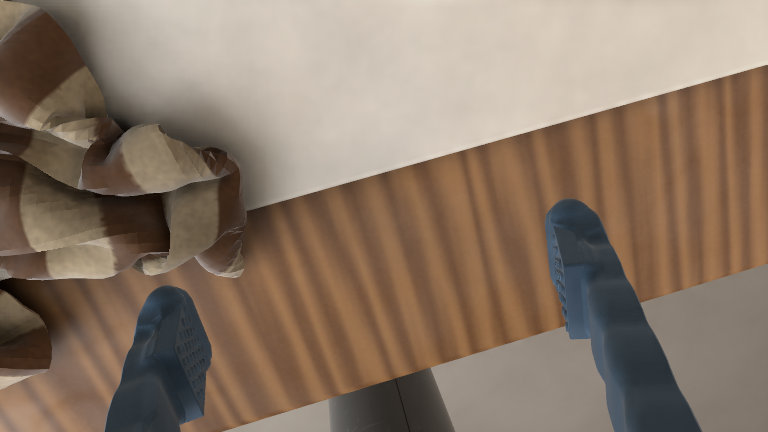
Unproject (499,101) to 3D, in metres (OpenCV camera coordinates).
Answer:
(0.051, -0.051, 0.216)

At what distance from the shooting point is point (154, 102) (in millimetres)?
195

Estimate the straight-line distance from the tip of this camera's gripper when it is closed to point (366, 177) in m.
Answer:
0.066

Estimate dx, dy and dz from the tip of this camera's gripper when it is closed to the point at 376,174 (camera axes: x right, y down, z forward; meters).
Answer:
(0.001, -0.042, 0.045)

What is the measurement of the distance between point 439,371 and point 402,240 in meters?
1.019

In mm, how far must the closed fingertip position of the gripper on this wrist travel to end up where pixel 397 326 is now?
88

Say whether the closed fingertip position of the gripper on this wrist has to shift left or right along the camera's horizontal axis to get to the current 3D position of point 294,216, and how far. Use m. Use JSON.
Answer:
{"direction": "left", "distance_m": 0.038}

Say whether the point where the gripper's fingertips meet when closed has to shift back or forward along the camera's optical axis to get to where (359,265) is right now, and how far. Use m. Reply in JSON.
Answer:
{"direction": "forward", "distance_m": 0.065}

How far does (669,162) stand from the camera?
24.8 cm

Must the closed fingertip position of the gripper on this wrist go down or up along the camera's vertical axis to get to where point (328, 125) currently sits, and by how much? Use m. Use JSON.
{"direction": "up", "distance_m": 0.062}

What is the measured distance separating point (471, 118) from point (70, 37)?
162 millimetres

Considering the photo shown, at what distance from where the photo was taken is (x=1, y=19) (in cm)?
17.6

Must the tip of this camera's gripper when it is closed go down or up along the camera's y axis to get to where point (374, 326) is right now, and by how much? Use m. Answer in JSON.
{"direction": "down", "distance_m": 0.034}

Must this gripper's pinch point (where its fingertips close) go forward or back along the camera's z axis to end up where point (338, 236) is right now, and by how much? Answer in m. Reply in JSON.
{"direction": "forward", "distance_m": 0.059}

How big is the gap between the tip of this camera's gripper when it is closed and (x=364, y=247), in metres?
0.063

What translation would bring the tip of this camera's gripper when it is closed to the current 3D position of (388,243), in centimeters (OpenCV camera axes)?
(0.6, -1.0, 6.4)

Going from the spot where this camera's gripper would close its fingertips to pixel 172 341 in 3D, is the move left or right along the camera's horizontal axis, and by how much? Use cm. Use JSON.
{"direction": "left", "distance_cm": 5.7}

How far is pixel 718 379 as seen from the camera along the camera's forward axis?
1.335 metres

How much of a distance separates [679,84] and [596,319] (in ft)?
0.542

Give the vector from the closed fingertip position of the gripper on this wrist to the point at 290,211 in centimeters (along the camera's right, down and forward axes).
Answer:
(-3.9, -2.5, 5.1)
